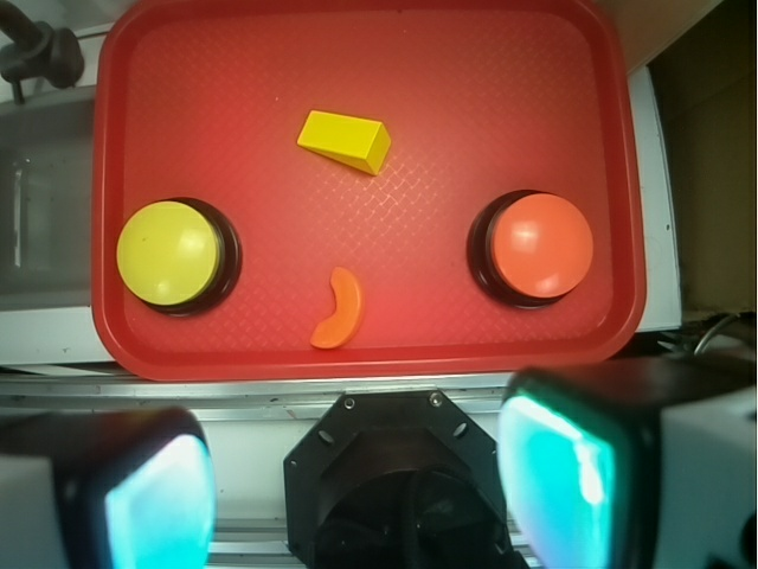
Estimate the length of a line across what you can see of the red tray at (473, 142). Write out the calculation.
Actual span ≈ 40.6 cm
Edges: (94, 190), (638, 190)
Span in the image = 638 - 94 = 544 px
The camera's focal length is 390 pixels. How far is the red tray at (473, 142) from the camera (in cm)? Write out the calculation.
Depth = focal length · actual span / span in the image = 390 · 40.6 / 544 = 29.1 cm
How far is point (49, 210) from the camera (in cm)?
30.0
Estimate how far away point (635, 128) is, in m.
0.301
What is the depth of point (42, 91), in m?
0.295
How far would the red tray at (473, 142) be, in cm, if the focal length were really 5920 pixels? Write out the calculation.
Depth = focal length · actual span / span in the image = 5920 · 40.6 / 544 = 441.8 cm
